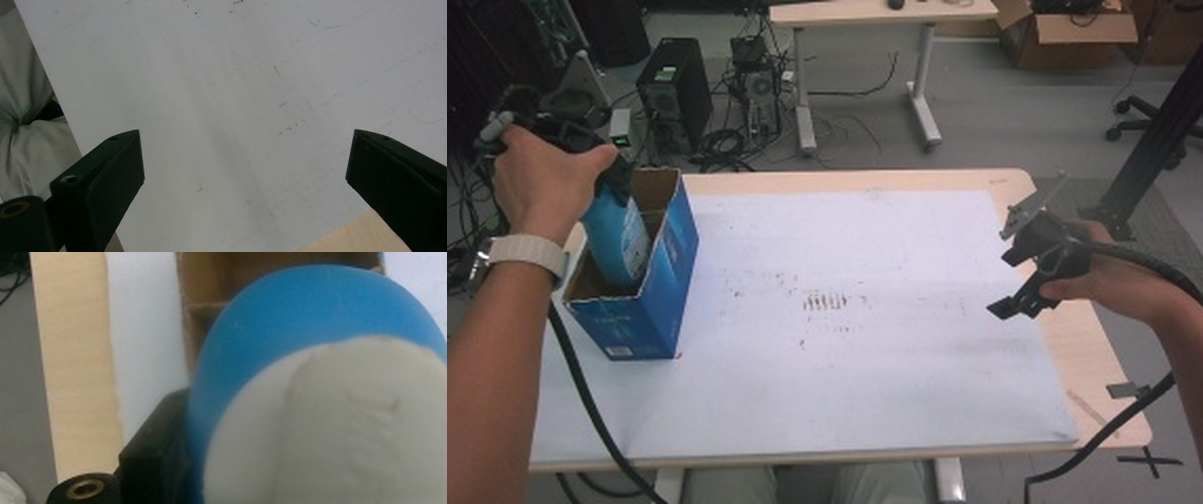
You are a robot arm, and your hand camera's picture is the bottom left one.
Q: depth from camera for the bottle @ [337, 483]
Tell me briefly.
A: Approximately 5.9 cm.
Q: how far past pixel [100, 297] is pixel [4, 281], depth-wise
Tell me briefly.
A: About 80.0 cm.
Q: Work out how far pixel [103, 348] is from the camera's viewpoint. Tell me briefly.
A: Around 40.5 cm.
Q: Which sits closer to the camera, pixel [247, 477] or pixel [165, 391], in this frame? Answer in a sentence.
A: It looks like pixel [247, 477] is nearer.
